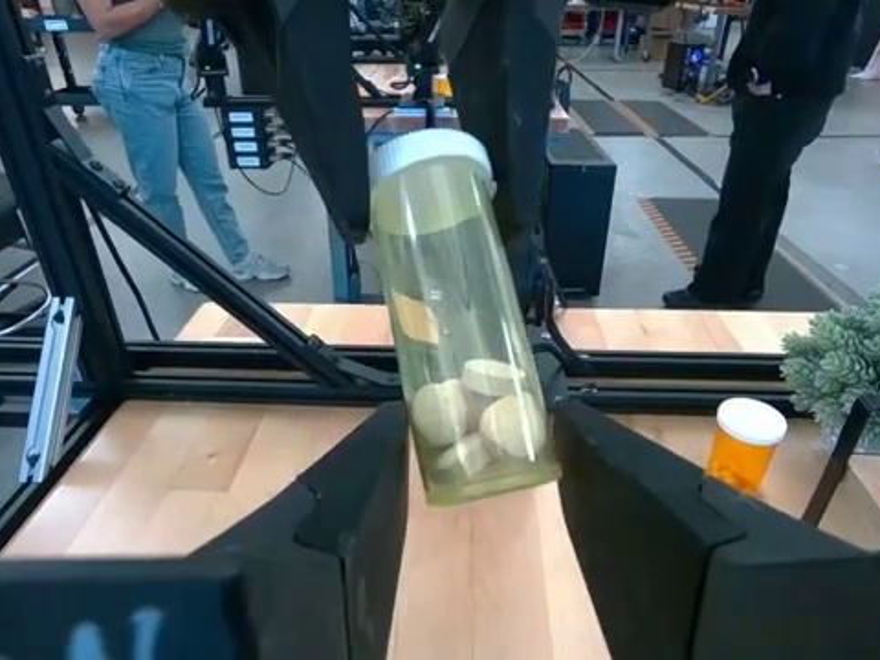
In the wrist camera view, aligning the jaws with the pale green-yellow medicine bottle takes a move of 0.007 meters to the left and 0.017 meters up.
